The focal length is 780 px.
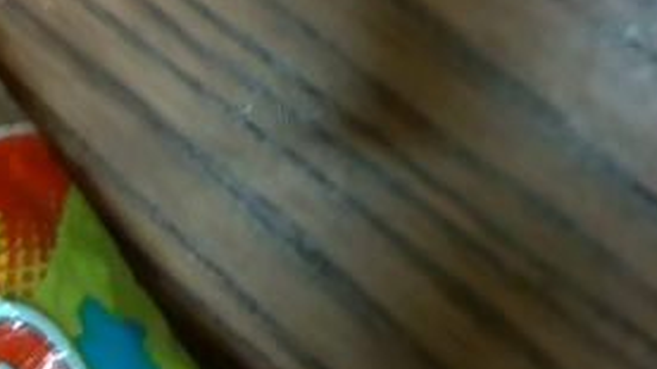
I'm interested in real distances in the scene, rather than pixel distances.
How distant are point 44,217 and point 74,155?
18 millimetres

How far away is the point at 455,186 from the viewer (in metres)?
0.097

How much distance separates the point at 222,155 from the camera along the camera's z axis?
10.0 cm

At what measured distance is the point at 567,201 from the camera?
3.80 inches

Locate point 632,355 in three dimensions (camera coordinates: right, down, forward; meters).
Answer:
(0.035, 0.021, 0.097)

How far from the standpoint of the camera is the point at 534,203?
97 mm

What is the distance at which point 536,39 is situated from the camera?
0.095 metres

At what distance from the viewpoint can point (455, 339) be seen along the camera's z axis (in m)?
0.099

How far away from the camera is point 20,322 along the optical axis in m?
0.081

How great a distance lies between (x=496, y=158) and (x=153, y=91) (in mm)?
43

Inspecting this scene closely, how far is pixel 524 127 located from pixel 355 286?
28mm

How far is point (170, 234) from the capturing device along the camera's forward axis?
0.102m

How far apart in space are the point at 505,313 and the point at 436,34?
3.5cm

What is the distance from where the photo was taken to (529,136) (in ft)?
0.315

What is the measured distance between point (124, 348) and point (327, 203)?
3.1 centimetres

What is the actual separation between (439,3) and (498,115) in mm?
15

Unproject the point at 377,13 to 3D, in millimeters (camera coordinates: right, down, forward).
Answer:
(5, -20, 96)

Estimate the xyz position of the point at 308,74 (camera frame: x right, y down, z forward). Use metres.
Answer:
(-0.003, -0.013, 0.098)
